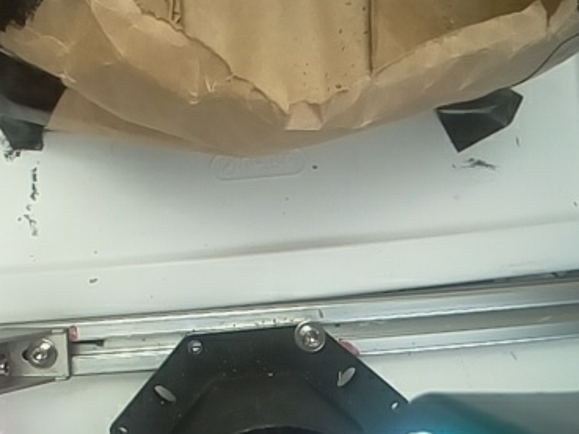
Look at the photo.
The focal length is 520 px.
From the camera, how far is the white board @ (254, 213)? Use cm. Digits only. 27.1
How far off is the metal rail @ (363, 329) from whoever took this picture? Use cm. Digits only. 27.5
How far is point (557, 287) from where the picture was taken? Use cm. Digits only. 30.0
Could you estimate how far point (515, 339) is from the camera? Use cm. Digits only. 29.2
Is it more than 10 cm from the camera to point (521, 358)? yes
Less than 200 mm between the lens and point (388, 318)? no
